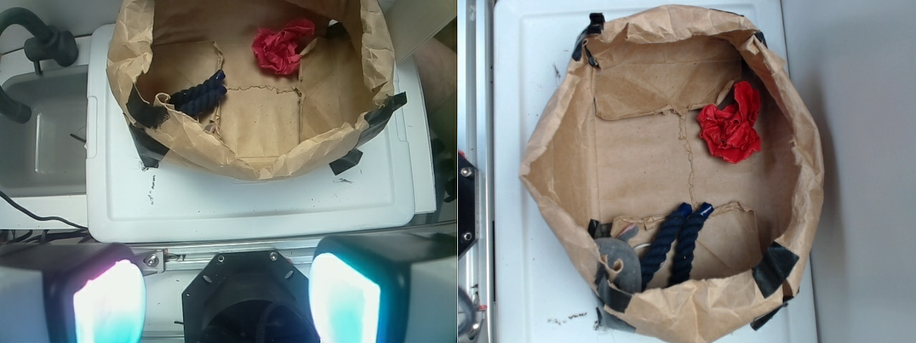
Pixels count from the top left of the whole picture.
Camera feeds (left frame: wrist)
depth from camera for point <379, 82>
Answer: It's 19 centimetres away.
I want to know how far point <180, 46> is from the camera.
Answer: 30 centimetres from the camera.
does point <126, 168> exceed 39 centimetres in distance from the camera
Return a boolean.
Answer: False
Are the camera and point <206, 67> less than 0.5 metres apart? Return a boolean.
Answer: True
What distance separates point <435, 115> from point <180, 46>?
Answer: approx 45 centimetres
